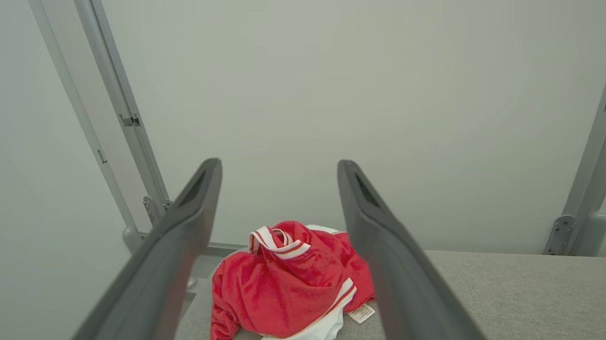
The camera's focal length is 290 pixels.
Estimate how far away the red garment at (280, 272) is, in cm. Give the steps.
Actual size ~ 12.1 cm
Edge pixels: (270, 229), (296, 333)
Size in the image = sqrt((296 - 270)**2 + (333 - 229)**2) = 107 px
Depth = focal length * actual size / size in the image = 290 * 12.1 / 107 = 32.8 cm
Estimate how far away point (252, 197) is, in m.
0.779
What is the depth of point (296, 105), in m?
0.629
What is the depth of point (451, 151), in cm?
58.8
